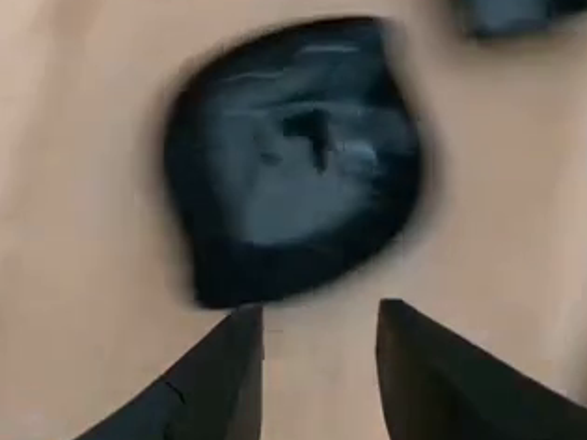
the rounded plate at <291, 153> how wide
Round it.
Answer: Around 9 cm across.
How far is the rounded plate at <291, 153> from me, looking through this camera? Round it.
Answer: 20 cm, roughly.
